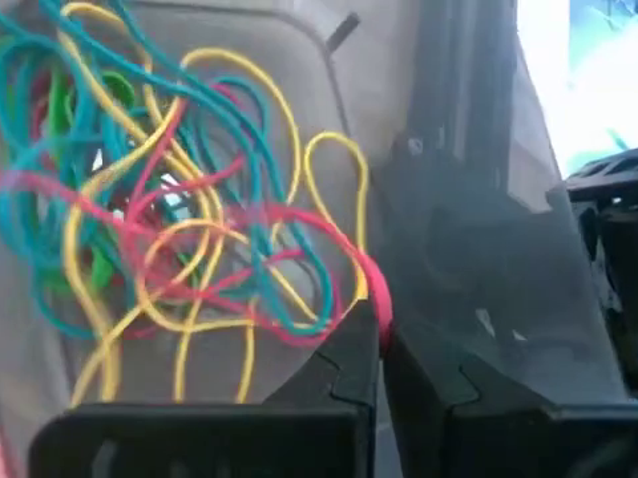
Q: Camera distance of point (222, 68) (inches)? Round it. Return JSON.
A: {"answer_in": 7}
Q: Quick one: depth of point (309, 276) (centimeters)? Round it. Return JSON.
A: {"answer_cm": 19}
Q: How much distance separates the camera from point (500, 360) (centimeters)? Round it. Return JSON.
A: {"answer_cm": 19}
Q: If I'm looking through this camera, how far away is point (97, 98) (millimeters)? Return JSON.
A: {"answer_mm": 154}
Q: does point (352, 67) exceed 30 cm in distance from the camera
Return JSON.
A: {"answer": false}
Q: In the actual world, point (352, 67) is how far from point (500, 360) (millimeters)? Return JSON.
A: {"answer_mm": 167}
